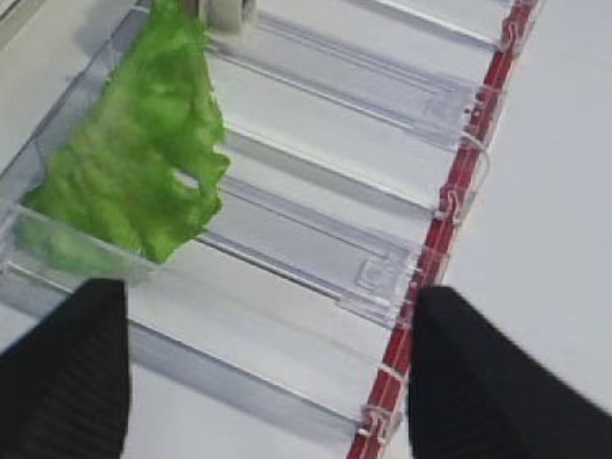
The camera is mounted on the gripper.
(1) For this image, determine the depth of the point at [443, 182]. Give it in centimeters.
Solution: 37.5
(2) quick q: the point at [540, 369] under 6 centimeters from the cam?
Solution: no
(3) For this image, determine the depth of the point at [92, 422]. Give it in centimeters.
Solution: 10.0
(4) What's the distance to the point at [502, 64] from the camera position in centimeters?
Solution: 41.9
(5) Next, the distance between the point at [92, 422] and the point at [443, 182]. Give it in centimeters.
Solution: 29.4
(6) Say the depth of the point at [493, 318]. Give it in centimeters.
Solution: 34.3
